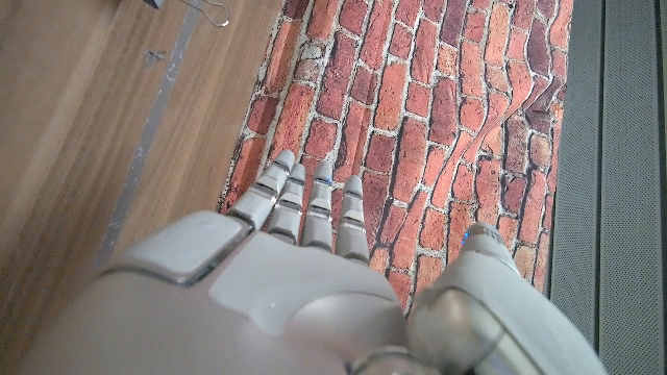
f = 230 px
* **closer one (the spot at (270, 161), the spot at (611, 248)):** The spot at (270, 161).
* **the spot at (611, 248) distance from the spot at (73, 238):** 1594 mm.
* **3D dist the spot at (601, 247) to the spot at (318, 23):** 1406 mm.
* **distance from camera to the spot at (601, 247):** 1007 mm.
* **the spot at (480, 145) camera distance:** 629 mm.
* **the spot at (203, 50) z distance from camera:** 288 mm.
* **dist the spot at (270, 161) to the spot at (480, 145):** 553 mm.
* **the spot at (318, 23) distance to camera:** 543 mm.
